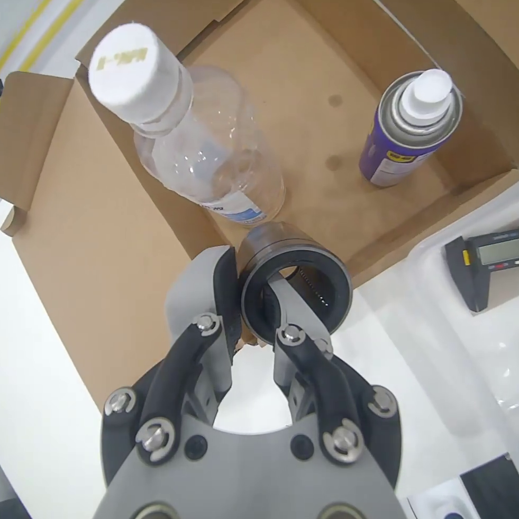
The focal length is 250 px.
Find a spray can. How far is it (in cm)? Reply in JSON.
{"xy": [419, 110], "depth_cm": 12.1}
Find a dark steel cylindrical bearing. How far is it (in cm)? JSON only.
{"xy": [271, 248], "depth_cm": 12.4}
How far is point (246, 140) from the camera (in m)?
0.129
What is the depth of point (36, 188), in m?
0.311
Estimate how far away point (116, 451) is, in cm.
6.2
